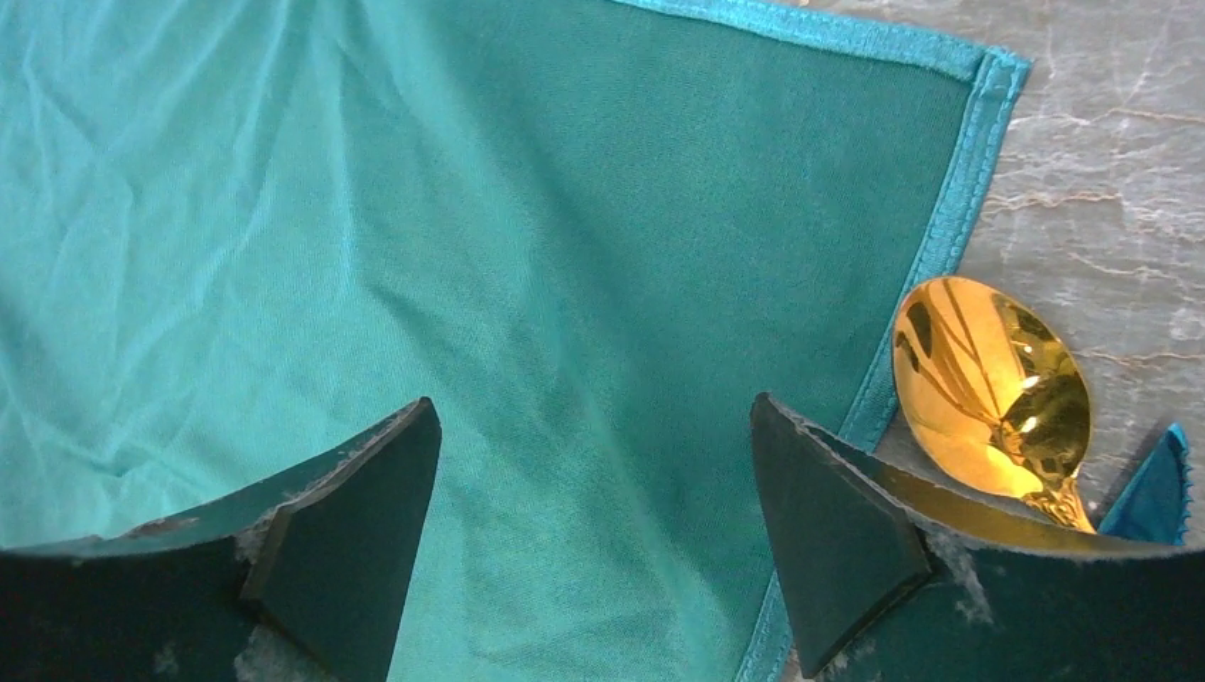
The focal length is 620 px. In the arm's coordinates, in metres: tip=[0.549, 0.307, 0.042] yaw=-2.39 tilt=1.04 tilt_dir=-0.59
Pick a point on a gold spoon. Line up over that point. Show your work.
Gold spoon: at (989, 382)
Spot straight below the gripper: (626, 412)
Gap right in the image ≈ 0.085 m
Gap up in the image ≈ 0.006 m
Image right, in the arm's axes = (cos(yaw), sin(yaw)) = (cos(-2.39), sin(-2.39)) = (-0.731, -0.683)
Image up, in the arm's axes = (-sin(yaw), cos(yaw)) = (0.683, -0.731)
Move = gap right * image right + gap up * image up = 0.085 * (-0.731, -0.683) + 0.006 * (0.683, -0.731) = (-0.058, -0.062) m
Target = tip + move = (0.549, 0.307) + (-0.058, -0.062) = (0.491, 0.245) m
Length of the move = sqrt((-0.058)^2 + (-0.062)^2) = 0.085 m
Lined up before the move (within 0.02 m)? 0.085 >= 0.02, so no
